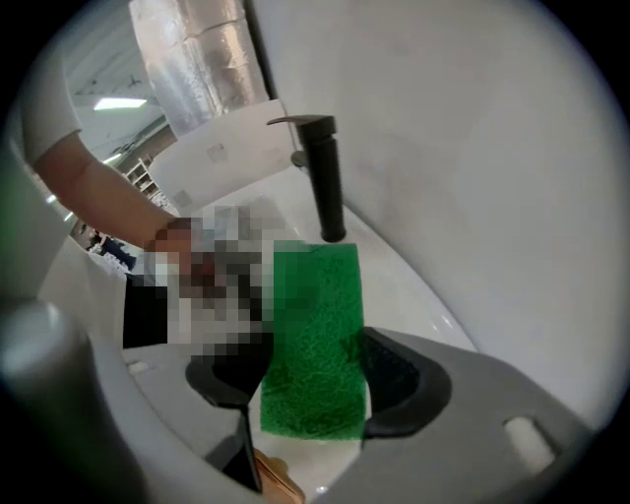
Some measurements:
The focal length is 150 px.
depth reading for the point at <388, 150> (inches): 6
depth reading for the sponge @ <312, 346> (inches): 3
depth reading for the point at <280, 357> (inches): 3
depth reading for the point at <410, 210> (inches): 6
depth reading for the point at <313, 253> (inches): 4
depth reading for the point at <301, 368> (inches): 3
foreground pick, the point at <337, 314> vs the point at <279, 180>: point at <337, 314>
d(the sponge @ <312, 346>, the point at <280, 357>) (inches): 1
